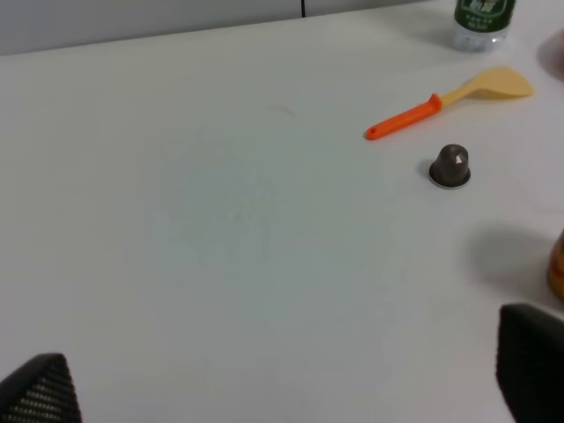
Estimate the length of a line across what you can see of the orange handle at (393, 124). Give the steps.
Actual span ≈ 8.2 cm
Edges: (367, 139), (440, 100)
Apparent span = √((440 - 367)² + (139 - 100)²) = 83 px
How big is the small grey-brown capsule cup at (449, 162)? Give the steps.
Actual span ≈ 3.9 cm
Edges: (449, 144), (449, 188)
Apparent span = 188 - 144 = 44 px
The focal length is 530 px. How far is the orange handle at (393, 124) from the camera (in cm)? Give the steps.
Depth = focal length · actual span / apparent span = 530 · 8.2 / 83 = 52.4 cm
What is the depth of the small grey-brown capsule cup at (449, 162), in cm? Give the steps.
Depth = focal length · actual span / apparent span = 530 · 3.9 / 44 = 47.0 cm
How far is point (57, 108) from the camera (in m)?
0.60
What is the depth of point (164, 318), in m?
0.42
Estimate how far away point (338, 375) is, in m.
0.38
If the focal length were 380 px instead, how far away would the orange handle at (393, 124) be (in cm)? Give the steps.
Depth = focal length · actual span / apparent span = 380 · 8.2 / 83 = 37.5 cm
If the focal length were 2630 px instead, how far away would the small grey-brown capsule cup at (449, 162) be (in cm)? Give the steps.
Depth = focal length · actual span / apparent span = 2630 · 3.9 / 44 = 233.1 cm
